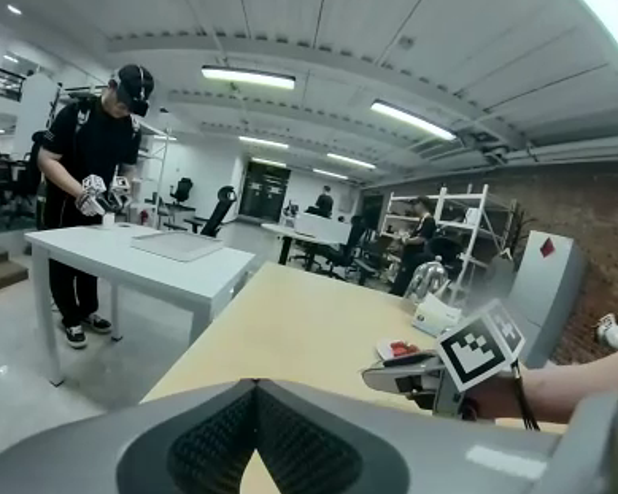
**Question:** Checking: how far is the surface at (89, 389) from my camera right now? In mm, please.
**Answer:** 727

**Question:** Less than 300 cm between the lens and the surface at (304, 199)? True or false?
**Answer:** False

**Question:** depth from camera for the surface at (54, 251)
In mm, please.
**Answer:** 523

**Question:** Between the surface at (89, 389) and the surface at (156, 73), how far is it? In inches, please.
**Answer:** 178

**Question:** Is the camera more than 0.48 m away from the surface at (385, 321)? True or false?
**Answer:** True

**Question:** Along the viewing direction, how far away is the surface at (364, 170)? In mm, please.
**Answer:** 5248

